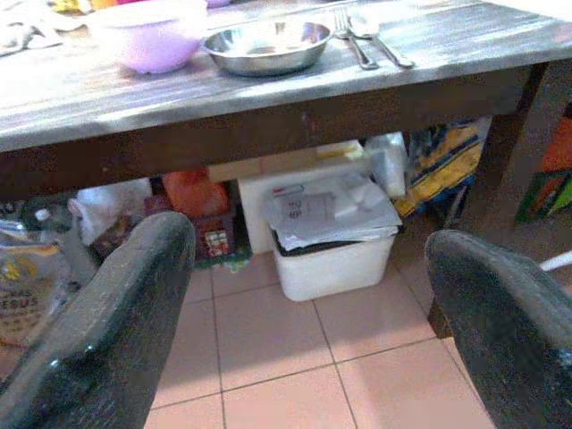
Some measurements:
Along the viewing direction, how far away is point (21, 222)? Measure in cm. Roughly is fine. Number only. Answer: 83
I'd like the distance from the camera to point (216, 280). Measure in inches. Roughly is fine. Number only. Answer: 44
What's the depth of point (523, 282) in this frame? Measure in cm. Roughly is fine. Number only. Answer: 7
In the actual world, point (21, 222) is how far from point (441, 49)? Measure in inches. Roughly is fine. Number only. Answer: 36
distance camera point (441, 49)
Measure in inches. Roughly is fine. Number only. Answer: 17
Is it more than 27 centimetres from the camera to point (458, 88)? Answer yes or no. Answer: Yes
